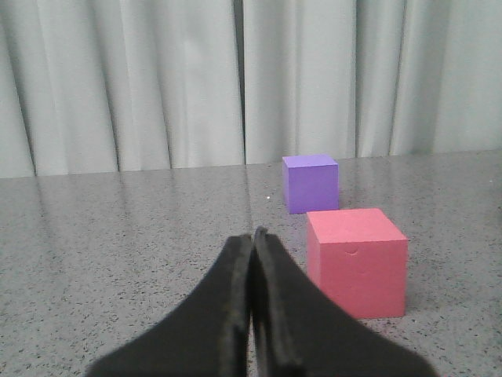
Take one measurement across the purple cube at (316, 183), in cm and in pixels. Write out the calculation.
Actual size ≈ 6.5 cm
Opposite edges: (284, 185), (338, 182)
Apparent size = √((338 - 284)² + (185 - 182)²) = 54 px
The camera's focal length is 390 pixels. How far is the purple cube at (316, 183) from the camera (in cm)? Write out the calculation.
Distance from the camera = focal length · actual size / apparent size = 390 · 6.5 / 54 = 46.9 cm
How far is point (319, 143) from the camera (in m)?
0.727
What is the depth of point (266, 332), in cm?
8.5
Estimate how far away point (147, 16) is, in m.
0.663
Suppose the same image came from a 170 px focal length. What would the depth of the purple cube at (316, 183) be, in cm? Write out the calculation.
Distance from the camera = focal length · actual size / apparent size = 170 · 6.5 / 54 = 20.5 cm
